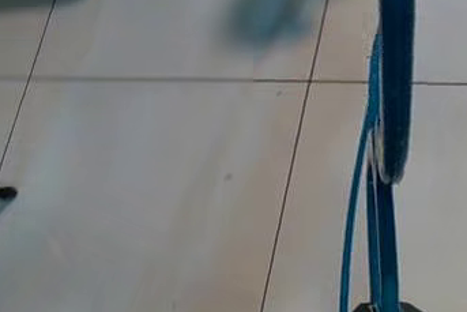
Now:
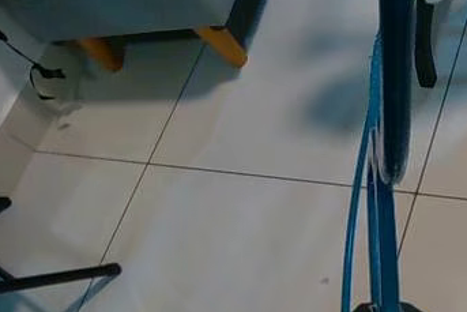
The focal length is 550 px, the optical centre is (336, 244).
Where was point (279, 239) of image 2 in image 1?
[179, 142]
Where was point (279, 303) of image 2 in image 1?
[186, 205]
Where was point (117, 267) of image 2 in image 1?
[12, 190]
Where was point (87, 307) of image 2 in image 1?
out of view
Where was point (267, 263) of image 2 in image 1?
[169, 168]
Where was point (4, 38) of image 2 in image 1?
out of view
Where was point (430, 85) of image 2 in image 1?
out of view
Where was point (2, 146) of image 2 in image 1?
out of view
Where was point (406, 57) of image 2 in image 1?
on the gripper
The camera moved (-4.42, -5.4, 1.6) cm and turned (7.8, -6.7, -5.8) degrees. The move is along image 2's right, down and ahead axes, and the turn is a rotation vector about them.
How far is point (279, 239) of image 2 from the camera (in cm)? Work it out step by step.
Match in image 1: (179, 142)
Lens distortion: small
With the camera's turn undone = (179, 142) rotated by (-7.8, 6.7, 5.8) degrees = (255, 208)
Disparity in y = 208 - 239 = -31 px
Pixels from centre = 208 - 244 = -36 px
Depth = (focal length * move down - pixels from centre * move ahead) / disparity = (550 * (-5.4) - (-36) * 1.6) / (-31) = (-2970 - (-57.6)) / (-31) = -2912.4 / (-31) = 93.9 cm
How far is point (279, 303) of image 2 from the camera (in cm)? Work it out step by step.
Match in image 1: (186, 205)
Lens distortion: small
With the camera's turn undone = (186, 205) rotated by (-7.8, 6.7, 5.8) degrees = (254, 269)
Disparity in y = 269 - 303 = -34 px
Pixels from centre = 269 - 244 = 25 px
Depth = (focal length * move down - pixels from centre * move ahead) / disparity = (550 * (-5.4) - 25 * 1.6) / (-34) = (-2970 - 40) / (-34) = -3010 / (-34) = 88.5 cm
